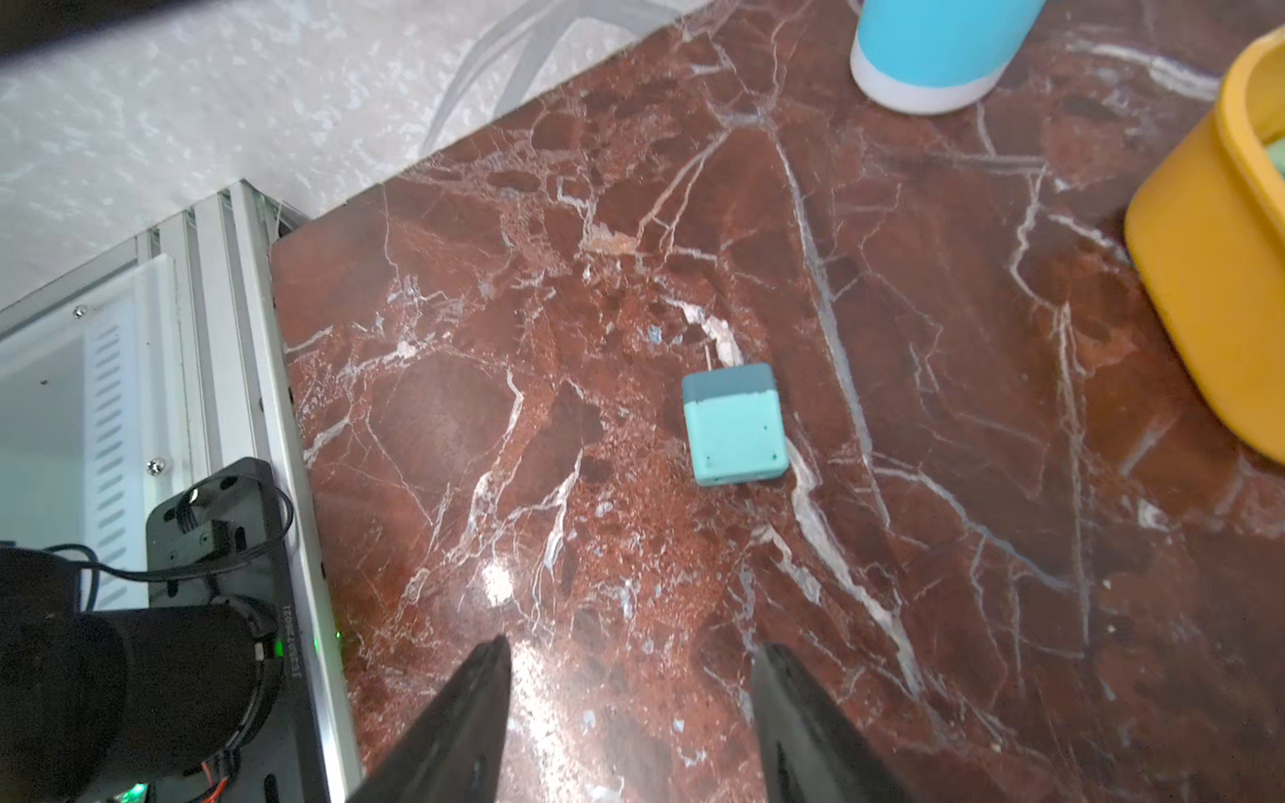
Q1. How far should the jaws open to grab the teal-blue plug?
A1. To fit around the teal-blue plug, the fingers should spread 4.0 cm.

